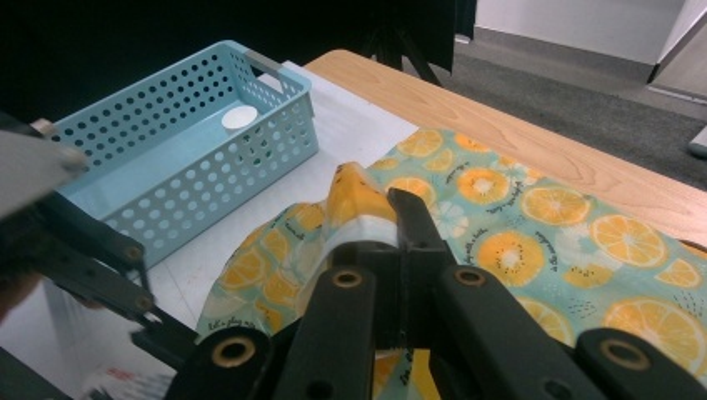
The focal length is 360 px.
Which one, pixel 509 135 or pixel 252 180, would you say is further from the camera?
pixel 509 135

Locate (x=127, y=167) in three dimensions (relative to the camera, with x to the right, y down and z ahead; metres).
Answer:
(-0.291, -0.041, 0.465)

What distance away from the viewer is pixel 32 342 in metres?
0.32

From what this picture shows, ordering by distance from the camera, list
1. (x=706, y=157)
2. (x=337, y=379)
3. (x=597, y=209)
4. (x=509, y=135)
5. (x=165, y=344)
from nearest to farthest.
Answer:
(x=337, y=379)
(x=165, y=344)
(x=597, y=209)
(x=509, y=135)
(x=706, y=157)

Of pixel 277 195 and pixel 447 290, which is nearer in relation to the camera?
pixel 447 290

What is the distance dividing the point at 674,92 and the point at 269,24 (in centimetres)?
142.6

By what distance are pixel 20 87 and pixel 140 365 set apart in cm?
95.1

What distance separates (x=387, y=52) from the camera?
1.52 m

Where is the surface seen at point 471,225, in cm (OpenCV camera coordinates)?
(10.3, 2.3, 31.5)

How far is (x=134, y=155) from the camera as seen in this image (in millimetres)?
474

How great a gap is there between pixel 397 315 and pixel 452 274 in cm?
1.7

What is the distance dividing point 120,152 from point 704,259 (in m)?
0.59

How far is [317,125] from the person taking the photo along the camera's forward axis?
453mm

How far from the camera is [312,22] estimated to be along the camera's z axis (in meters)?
1.30

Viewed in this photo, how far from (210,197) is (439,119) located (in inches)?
11.06

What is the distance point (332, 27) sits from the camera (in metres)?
1.36

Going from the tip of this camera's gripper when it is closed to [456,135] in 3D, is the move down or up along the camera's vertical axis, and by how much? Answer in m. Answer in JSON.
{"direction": "up", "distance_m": 0.074}

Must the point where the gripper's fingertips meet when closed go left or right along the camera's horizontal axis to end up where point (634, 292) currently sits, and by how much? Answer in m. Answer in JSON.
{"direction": "right", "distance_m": 0.190}

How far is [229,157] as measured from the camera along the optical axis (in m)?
0.34

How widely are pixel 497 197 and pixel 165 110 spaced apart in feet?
1.39

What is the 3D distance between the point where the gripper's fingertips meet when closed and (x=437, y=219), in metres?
0.22

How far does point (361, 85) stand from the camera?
0.53 m

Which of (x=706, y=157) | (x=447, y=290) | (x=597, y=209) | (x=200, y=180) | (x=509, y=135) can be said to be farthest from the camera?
(x=706, y=157)

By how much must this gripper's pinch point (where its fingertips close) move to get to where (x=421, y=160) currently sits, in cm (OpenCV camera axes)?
(6.1, -4.6, 26.1)

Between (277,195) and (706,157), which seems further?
(706,157)

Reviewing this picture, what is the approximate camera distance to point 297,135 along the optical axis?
0.38 m

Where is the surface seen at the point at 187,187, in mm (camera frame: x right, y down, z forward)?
(-149, -11, 325)
